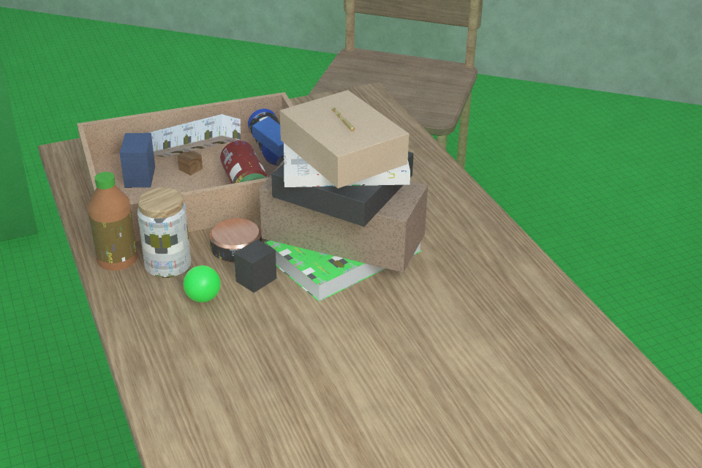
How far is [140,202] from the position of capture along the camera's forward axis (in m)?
1.530

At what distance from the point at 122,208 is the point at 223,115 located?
282 mm

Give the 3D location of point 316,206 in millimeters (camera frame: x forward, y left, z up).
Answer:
(1509, 52, 42)

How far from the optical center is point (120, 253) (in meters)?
1.588

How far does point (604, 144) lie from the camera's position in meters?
3.561

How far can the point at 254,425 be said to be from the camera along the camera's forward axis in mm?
1333

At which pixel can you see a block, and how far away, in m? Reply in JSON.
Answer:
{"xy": [255, 265], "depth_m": 1.537}

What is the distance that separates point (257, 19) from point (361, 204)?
285.4cm

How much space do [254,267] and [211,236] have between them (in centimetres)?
12.9

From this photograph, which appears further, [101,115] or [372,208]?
[101,115]

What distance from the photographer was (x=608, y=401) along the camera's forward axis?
4.518ft

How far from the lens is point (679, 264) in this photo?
117.62 inches

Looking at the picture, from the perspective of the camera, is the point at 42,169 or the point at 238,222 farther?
the point at 42,169

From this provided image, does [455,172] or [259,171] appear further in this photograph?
[455,172]

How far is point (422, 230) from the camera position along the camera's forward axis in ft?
5.296

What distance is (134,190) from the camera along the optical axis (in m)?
1.791

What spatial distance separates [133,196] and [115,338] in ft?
1.244

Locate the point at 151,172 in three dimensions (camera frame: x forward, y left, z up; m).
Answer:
(1.803, 0.363, 0.112)
